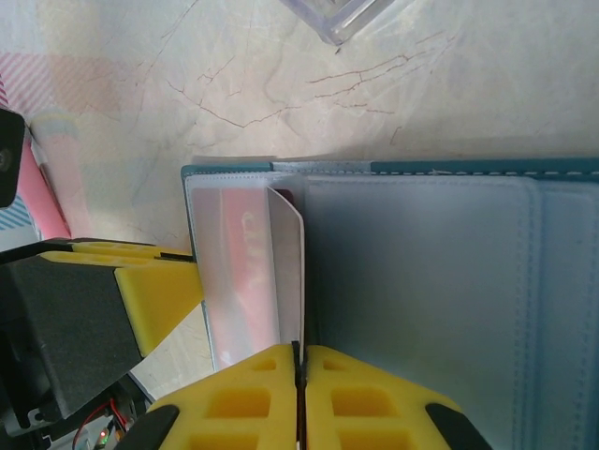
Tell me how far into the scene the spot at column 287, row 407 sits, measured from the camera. The depth is 2.5 in.
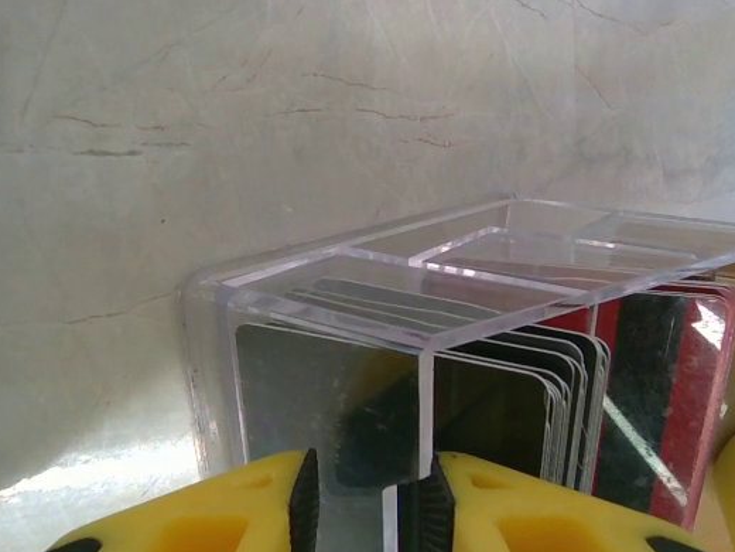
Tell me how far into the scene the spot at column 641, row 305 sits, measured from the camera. The depth is 3.9 in.
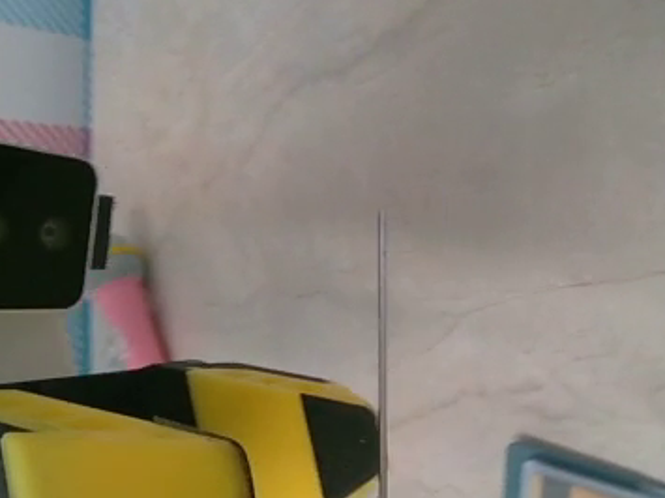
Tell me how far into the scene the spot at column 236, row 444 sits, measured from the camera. The depth is 5.2 in.
